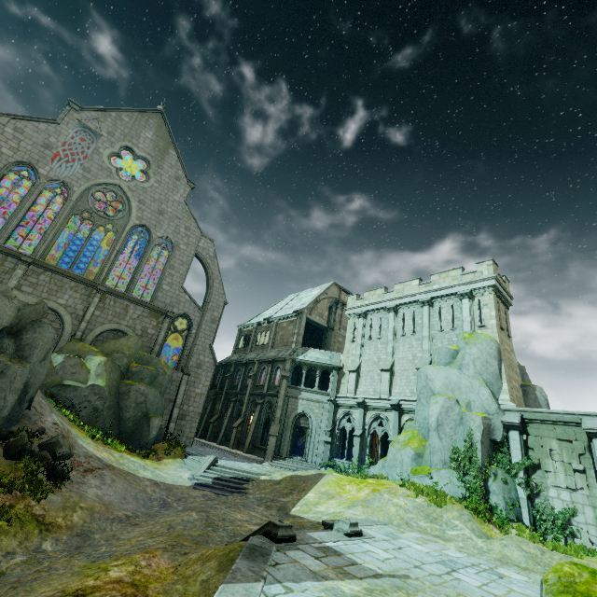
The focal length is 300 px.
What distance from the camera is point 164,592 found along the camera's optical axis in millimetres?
6277

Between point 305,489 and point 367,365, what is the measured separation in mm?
12845

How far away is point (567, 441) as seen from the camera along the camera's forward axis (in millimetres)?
15477

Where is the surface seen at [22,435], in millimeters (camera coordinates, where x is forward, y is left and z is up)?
(12008, 11088, -5497)

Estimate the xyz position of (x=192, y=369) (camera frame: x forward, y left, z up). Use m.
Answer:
(28.28, 10.03, -6.76)

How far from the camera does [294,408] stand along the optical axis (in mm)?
27594

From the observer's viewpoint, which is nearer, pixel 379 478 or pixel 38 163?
pixel 379 478

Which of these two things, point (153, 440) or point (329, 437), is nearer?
point (153, 440)

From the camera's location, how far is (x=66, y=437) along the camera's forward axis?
46.6 feet

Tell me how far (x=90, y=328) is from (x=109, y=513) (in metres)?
16.2

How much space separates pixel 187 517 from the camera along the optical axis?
11.5 meters

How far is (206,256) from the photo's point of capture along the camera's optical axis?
31625mm

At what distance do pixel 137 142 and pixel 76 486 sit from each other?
1158 inches

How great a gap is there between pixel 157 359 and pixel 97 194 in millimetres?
25566

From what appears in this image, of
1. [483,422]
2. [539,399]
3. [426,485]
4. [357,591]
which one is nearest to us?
[357,591]

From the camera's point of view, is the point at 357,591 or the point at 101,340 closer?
the point at 357,591

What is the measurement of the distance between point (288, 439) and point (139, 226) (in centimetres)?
2379

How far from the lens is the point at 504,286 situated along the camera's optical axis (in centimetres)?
2283

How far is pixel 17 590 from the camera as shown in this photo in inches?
250

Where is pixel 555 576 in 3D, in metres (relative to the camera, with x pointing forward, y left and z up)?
(4.32, -3.72, -4.01)

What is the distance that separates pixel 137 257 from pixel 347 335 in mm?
28305

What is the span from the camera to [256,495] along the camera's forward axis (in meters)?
16.2

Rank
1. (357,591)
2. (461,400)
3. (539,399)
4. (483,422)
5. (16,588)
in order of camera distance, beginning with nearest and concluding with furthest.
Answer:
(357,591)
(16,588)
(483,422)
(461,400)
(539,399)
